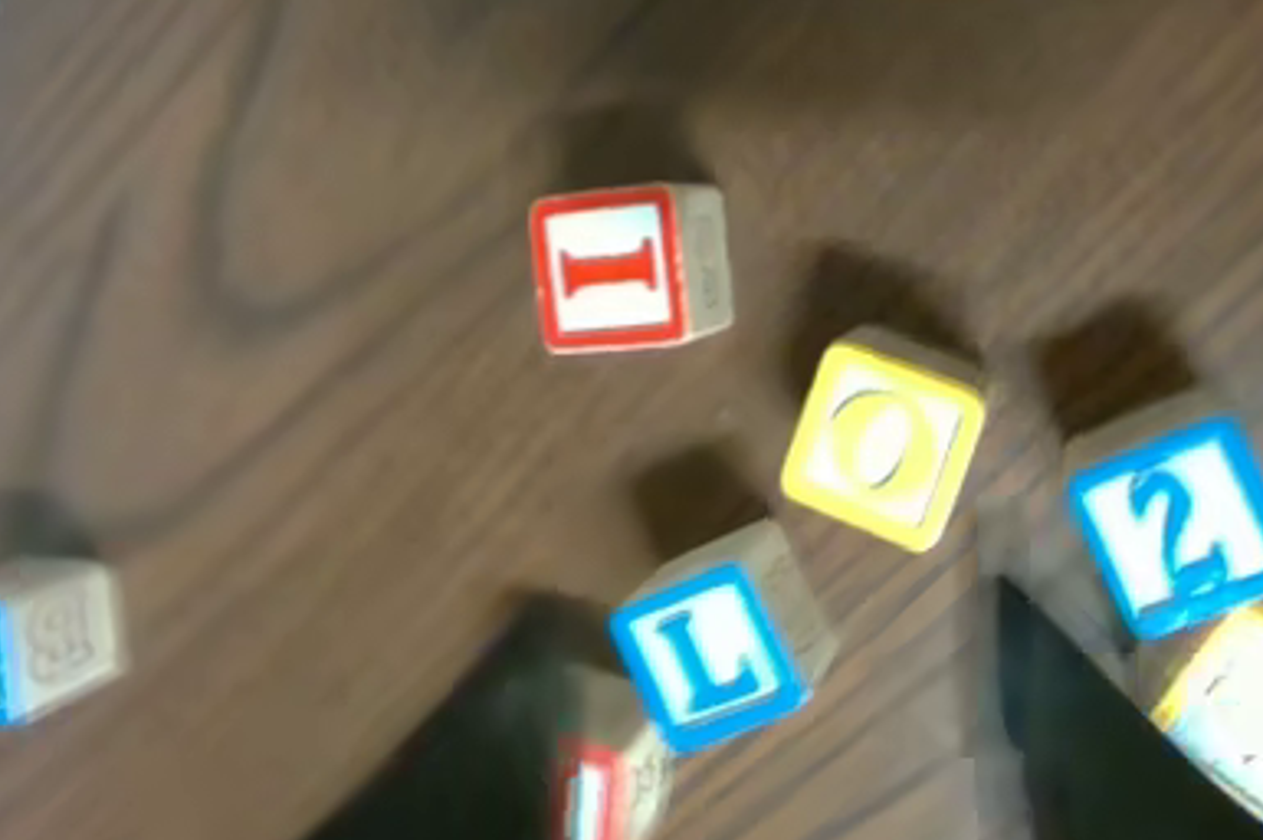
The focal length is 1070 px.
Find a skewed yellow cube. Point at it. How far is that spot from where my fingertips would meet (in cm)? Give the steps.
Where the fingertips would meet: pixel (754, 684), depth ≈ 9.5 cm
Skewed yellow cube: pixel (893, 408), depth ≈ 18.8 cm
Forward = object depth - fingertip depth = 18.8 - 9.5 = 9.3 cm
Right of the fingertips ≈ 2.4 cm
Down from the fingertips ≈ -1.5 cm
Straight-line distance = √(forward² + right² + down²) = √(9.3² + 2.4² + (-1.5)²) = 9.7 cm
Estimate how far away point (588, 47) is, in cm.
23.2
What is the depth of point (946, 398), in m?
0.186
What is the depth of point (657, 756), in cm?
22.7
